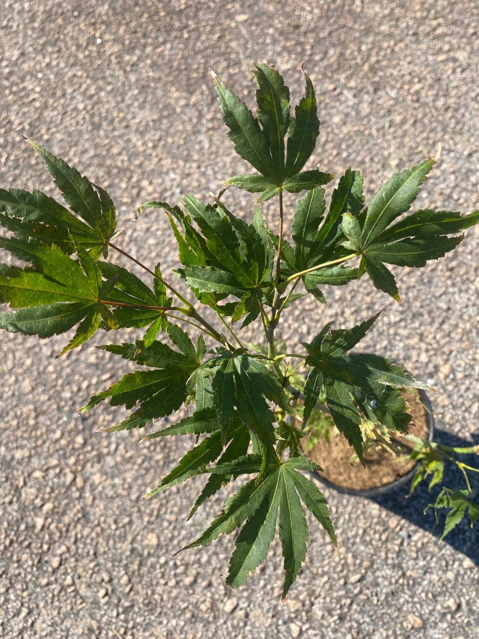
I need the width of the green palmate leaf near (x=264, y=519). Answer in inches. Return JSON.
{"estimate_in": 3.9}
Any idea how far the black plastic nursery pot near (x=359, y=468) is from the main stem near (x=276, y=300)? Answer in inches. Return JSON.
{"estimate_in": 10.8}
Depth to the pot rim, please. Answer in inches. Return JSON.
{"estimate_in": 27.3}
